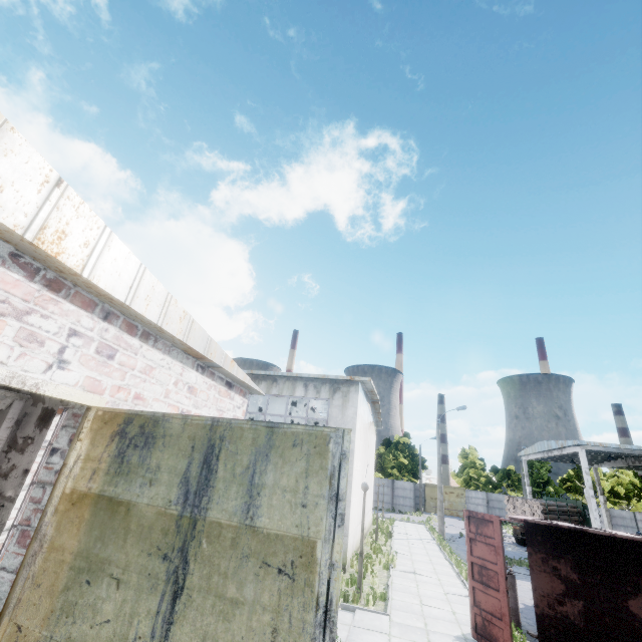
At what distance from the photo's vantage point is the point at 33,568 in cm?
271

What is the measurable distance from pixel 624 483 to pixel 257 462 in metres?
69.3

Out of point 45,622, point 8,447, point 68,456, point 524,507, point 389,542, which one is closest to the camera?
point 45,622

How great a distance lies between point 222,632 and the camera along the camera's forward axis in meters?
2.13

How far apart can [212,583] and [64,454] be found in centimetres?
206

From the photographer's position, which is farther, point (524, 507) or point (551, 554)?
point (524, 507)

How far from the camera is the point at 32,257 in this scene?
108 inches

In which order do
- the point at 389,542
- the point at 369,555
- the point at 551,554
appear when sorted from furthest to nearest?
the point at 389,542
the point at 369,555
the point at 551,554

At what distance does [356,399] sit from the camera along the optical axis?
630 inches

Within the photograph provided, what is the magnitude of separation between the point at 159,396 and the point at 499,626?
1007 cm

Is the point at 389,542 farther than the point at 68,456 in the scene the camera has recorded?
Yes

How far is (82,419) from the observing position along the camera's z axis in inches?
130

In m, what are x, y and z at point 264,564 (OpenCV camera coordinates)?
(-0.39, 1.69, 2.23)

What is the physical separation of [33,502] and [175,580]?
1.79 m

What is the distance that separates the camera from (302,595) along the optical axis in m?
2.09

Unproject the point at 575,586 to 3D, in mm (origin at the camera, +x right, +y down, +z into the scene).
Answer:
(6752, 7045, 8523)

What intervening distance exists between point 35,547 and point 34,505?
388 millimetres

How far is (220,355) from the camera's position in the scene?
526 centimetres

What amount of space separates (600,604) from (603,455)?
31616 mm

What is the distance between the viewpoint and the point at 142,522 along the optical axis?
2611 millimetres

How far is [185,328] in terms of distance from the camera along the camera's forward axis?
4.38 m

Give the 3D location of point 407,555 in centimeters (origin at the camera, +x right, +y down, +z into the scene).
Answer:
(483, 1303, 1786)

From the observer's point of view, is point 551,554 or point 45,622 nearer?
point 45,622
